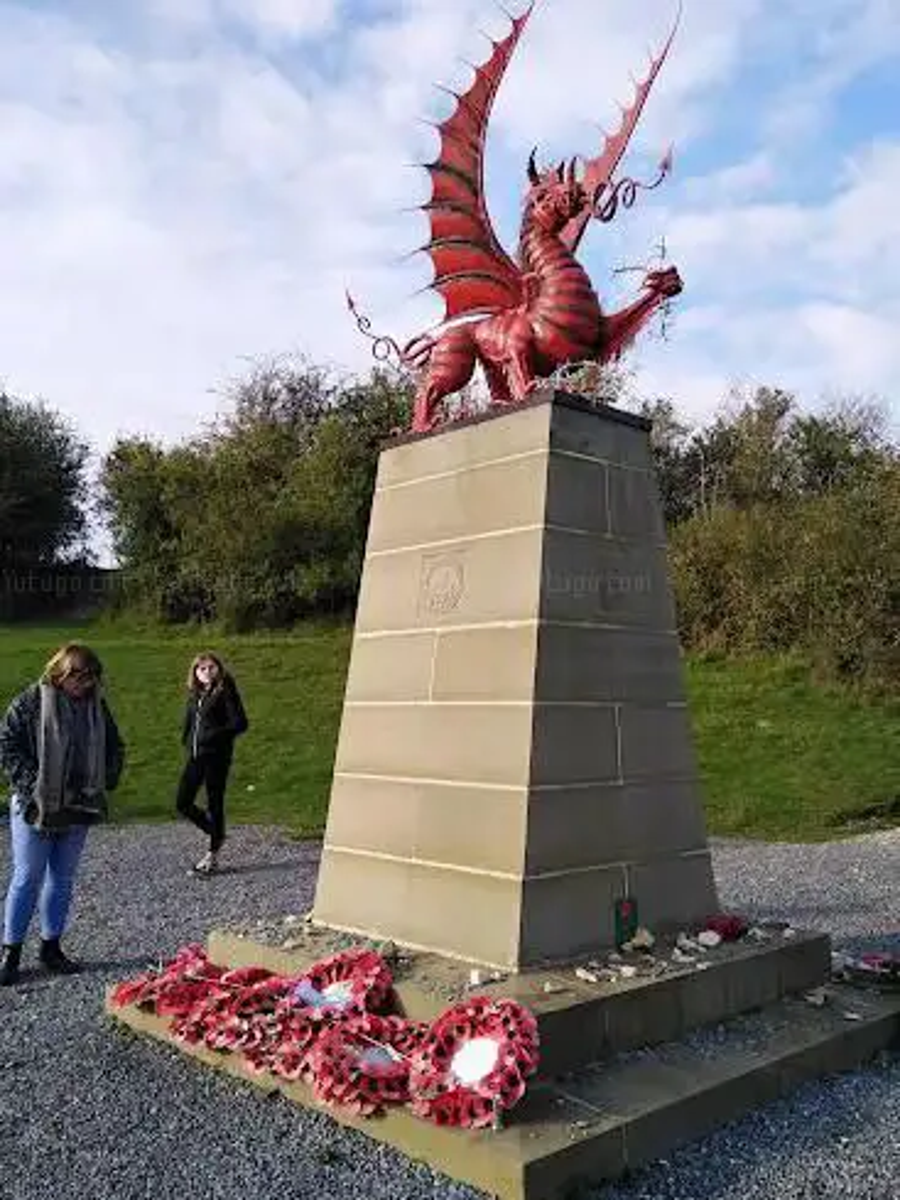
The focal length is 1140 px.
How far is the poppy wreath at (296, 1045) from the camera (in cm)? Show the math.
Endpoints: (309, 1017), (282, 1079)
Actual size ≈ 27.4 cm
Size in the image = √((309 - 282)² + (1079 - 1017)²) = 68 px
Distance from the camera = focal length · actual size / size in the image = 1140 · 27.4 / 68 = 459.4 cm
